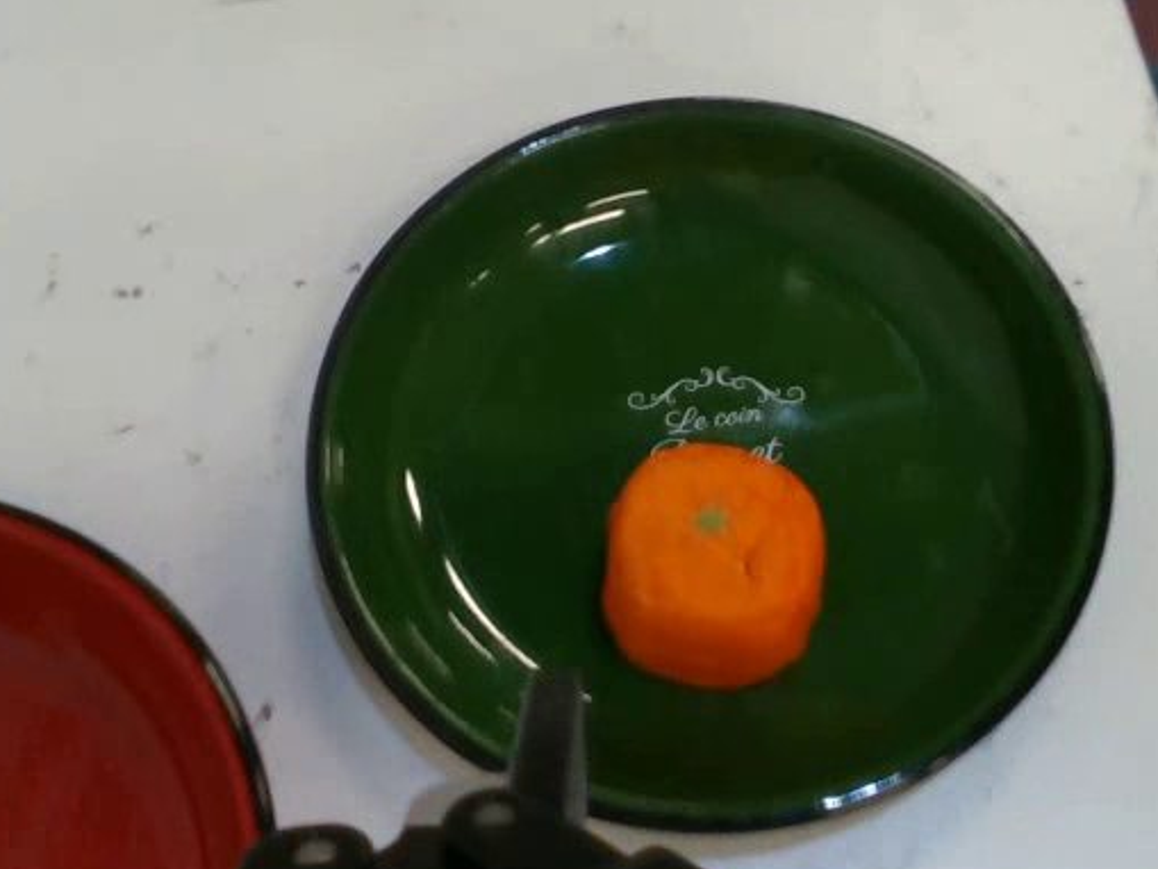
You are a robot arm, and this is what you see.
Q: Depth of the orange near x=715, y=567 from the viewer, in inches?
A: about 13.9 inches
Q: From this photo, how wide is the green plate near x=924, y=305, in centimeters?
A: about 22.4 centimeters
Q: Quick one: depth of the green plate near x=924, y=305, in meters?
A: about 0.430 meters
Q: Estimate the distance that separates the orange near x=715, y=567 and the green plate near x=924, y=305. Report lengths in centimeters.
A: about 12.8 centimeters
